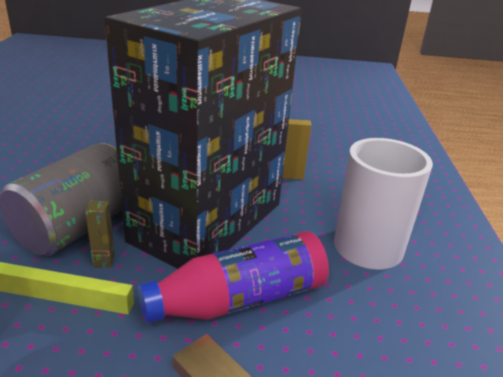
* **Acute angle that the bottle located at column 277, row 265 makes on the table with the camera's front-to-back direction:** 63°
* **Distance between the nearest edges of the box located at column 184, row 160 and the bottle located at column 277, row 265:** 0.5 inches
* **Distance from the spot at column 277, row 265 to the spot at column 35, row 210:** 8.2 inches
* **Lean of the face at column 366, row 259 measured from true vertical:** 1°
